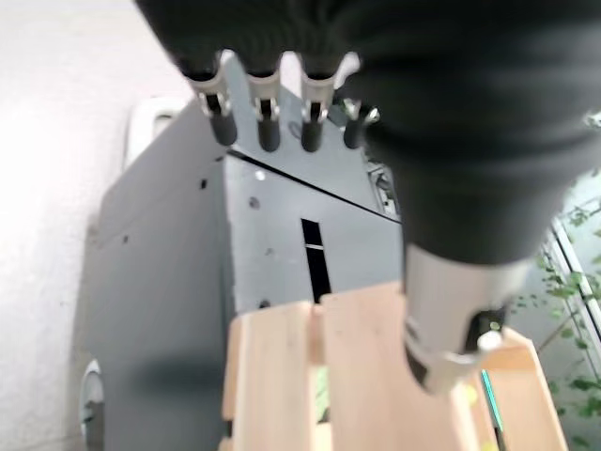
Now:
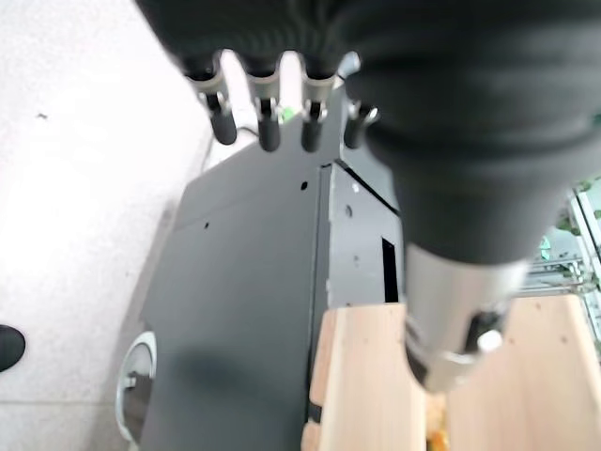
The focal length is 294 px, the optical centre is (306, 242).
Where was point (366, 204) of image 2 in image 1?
[277, 189]
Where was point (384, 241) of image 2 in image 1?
[304, 221]
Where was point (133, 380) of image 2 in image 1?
[90, 410]
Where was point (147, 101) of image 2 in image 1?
[38, 108]
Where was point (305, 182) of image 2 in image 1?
[204, 180]
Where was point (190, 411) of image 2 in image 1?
[137, 436]
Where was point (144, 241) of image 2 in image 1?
[72, 264]
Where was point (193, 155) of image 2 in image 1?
[109, 158]
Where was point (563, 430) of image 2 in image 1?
[420, 417]
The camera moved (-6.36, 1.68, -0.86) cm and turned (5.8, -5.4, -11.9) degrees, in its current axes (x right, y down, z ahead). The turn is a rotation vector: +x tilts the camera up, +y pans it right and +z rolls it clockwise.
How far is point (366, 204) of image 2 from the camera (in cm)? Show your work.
Match in image 1: (277, 189)
Lens distortion: small
With the camera's turn undone = (277, 189) rotated by (-5.8, 5.4, 11.9) degrees = (313, 217)
Shift in x = 313 - 366 = -53 px
Pixels from centre = 313 - 306 = 7 px
Depth = (focal length · move right - pixels from centre · move ahead) / shift = (294 · (-6.36) - 7 · (-0.86)) / (-53) = (-1869.84 - (-6.02)) / (-53) = -1863.82 / (-53) = 35.2 cm
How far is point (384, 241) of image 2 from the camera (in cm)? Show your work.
Match in image 1: (304, 221)
Lens distortion: small
With the camera's turn undone = (304, 221) rotated by (-5.8, 5.4, 11.9) degrees = (333, 253)
Shift in x = 333 - 384 = -51 px
Pixels from centre = 333 - 306 = 27 px
Depth = (focal length · move right - pixels from centre · move ahead) / shift = (294 · (-6.36) - 27 · (-0.86)) / (-51) = (-1869.84 - (-23.22)) / (-51) = -1846.62 / (-51) = 36.2 cm
